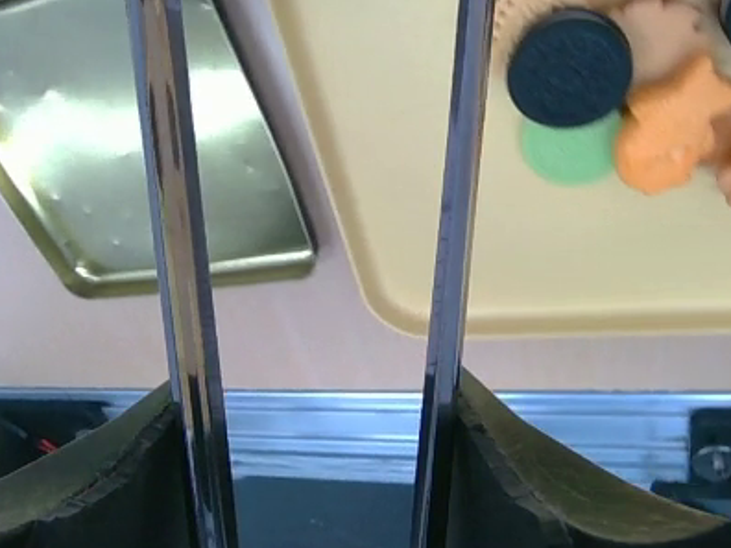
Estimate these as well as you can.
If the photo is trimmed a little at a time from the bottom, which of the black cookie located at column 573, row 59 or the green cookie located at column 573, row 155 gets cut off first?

the green cookie

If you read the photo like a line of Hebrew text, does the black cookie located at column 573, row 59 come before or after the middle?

before

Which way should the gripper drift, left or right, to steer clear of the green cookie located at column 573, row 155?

left

